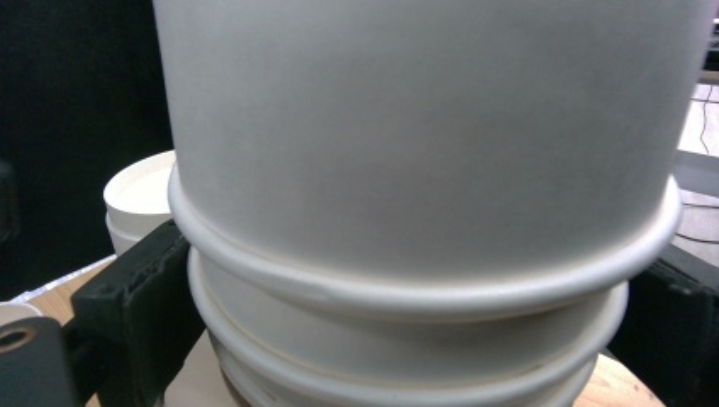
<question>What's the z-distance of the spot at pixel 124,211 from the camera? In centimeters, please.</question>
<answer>It's 10.7 centimeters away.</answer>
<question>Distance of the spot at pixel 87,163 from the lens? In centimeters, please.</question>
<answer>102.2 centimeters.</answer>
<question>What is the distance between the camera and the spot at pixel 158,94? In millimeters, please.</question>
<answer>1100 millimeters or so.</answer>
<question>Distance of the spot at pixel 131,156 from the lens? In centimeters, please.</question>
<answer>The depth is 110.0 centimeters.</answer>
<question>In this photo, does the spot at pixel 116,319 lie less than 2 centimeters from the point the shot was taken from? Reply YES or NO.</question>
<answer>NO</answer>
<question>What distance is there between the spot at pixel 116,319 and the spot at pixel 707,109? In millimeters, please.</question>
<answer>They're about 1938 millimeters apart.</answer>
